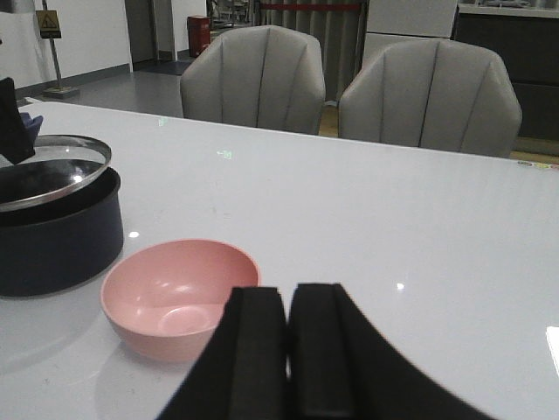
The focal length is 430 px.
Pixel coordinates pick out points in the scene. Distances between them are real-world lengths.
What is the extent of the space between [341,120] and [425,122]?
0.819 ft

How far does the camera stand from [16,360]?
362mm

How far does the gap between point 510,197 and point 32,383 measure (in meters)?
0.669

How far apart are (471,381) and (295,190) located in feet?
1.259

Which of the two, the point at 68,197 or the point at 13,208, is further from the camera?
the point at 68,197

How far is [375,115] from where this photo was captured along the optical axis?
1.246 m

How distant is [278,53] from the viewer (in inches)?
53.88

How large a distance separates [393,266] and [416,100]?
86.9 cm

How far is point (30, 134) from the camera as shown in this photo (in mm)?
398

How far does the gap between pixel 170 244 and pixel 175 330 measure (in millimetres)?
82

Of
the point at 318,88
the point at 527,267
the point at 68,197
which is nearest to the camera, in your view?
the point at 68,197

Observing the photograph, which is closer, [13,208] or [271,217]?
[13,208]

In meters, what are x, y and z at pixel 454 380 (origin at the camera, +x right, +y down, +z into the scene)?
(0.148, 0.150, 0.361)

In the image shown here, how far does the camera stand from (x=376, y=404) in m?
0.067

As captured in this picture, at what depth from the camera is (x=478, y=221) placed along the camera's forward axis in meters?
0.607

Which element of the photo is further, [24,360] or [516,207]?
[516,207]

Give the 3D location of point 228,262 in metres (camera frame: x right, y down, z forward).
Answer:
(-0.048, 0.063, 0.427)

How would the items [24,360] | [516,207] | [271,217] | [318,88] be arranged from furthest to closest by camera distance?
[318,88], [516,207], [271,217], [24,360]

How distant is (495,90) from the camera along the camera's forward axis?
43.84 inches

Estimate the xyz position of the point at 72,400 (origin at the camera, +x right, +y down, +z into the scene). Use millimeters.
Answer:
(-155, 152, 330)

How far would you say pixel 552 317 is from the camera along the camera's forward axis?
0.434m

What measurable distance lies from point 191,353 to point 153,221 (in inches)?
11.16

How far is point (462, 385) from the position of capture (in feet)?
1.169
